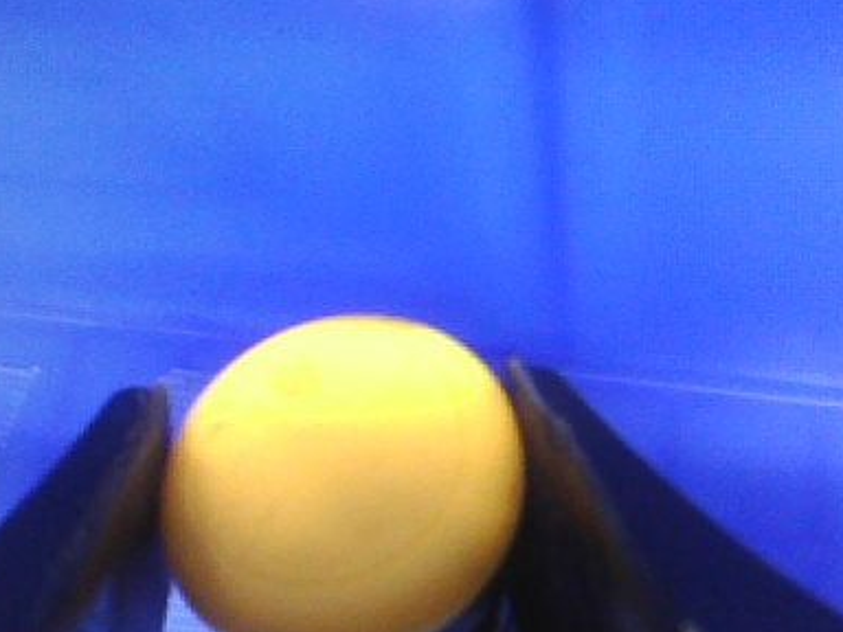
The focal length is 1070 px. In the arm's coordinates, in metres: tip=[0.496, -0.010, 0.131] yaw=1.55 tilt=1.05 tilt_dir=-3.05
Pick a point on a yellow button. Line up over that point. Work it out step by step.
Yellow button: pixel (341, 488)
Where the gripper would land: (337, 464)
Error right in the image ≈ 0.004 m
Error up in the image ≈ -0.011 m
Image right, in the arm's axes = (cos(yaw), sin(yaw)) = (cos(1.55), sin(1.55)) = (0.021, 1.000)
Image up, in the arm's axes = (-sin(yaw), cos(yaw)) = (-1.000, 0.021)
Move = error right × image right + error up × image up = 0.004 × (0.021, 1.000) + (-0.011) × (-1.000, 0.021) = (0.011, 0.004) m
Goal = tip + move = (0.496, -0.010) + (0.011, 0.004) = (0.507, -0.006) m
Length of the move = √(0.011² + 0.004²) = 0.012 m
Already lined up (within 0.02 m)? 0.012 < 0.02, so yes
